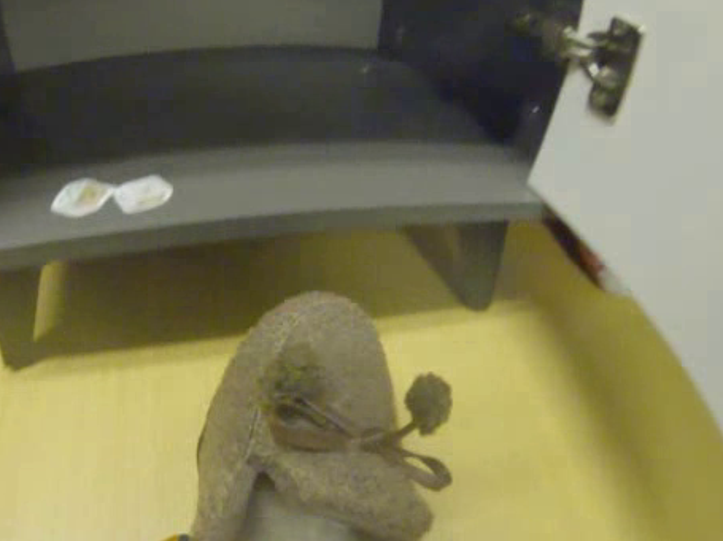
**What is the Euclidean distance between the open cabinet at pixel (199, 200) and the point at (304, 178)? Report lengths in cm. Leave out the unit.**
5.5

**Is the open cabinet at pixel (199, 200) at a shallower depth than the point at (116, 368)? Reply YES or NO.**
YES

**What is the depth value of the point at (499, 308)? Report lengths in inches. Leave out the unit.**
15.3

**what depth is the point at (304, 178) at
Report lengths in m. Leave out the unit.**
0.255

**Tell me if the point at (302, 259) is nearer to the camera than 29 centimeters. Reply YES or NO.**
NO

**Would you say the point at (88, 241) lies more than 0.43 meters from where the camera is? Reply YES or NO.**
NO

